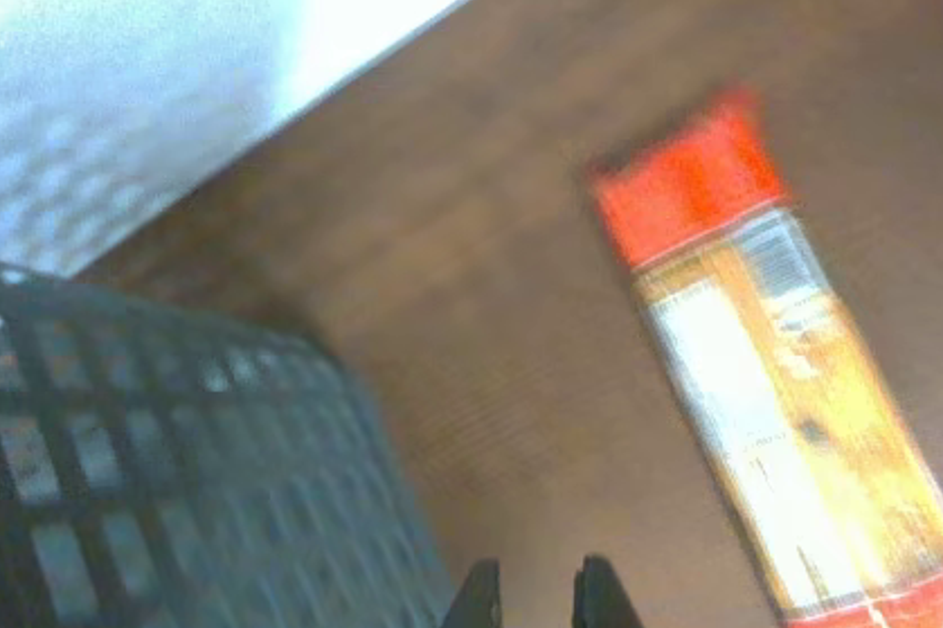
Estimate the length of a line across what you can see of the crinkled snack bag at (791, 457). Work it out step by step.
Real size ≈ 8.6 cm
Edges: (725, 491), (892, 406)
Size in pixels = sqrt((892 - 725)^2 + (491 - 406)^2) = 187 px
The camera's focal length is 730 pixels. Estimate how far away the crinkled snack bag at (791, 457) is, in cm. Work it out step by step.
Distance = focal length * real size / size in pixels = 730 * 8.6 / 187 = 33.6 cm
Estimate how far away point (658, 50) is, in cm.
39.8
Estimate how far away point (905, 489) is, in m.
0.32
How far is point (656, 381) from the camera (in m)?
0.39
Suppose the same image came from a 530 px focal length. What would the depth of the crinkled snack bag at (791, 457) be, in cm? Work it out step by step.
Distance = focal length * real size / size in pixels = 530 * 8.6 / 187 = 24.4 cm
